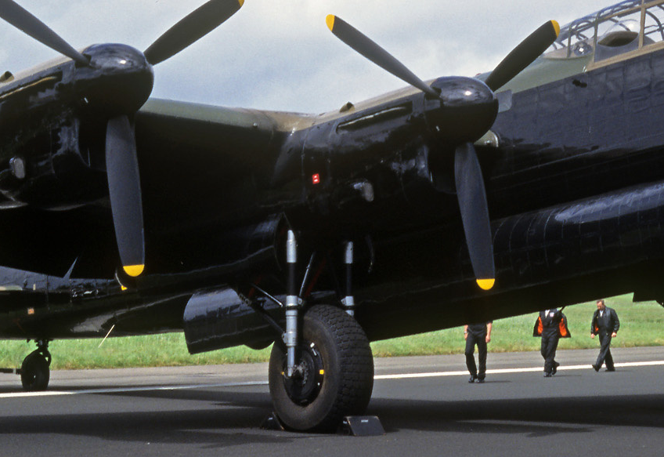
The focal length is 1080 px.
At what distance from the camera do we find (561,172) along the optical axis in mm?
12688

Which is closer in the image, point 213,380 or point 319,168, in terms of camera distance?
point 319,168

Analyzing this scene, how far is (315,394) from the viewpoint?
41.7 ft

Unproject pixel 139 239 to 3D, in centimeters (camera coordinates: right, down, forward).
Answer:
(-200, 11, 1138)

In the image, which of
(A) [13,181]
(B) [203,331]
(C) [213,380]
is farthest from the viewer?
(C) [213,380]

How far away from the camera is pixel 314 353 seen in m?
12.7

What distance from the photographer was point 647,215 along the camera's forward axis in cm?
1176

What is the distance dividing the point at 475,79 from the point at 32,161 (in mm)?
4751

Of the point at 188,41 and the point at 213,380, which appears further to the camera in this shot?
the point at 213,380

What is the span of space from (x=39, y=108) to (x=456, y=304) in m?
5.70

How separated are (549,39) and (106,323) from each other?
9.40 meters

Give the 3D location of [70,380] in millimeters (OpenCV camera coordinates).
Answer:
(-6423, 3734, 26889)

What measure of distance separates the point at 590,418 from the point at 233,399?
24.9ft

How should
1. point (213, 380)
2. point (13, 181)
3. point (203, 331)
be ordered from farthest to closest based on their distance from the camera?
1. point (213, 380)
2. point (203, 331)
3. point (13, 181)

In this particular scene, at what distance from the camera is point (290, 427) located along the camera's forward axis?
1295 cm

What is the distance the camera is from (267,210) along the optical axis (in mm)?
13437

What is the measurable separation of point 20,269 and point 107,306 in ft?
6.19

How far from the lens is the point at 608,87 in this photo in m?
12.6

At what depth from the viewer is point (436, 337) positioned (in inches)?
2131

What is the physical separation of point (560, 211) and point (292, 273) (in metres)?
3.27

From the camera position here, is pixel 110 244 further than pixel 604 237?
Yes

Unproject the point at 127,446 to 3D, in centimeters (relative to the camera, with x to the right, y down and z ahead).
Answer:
(-216, 230, 1152)

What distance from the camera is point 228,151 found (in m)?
13.1
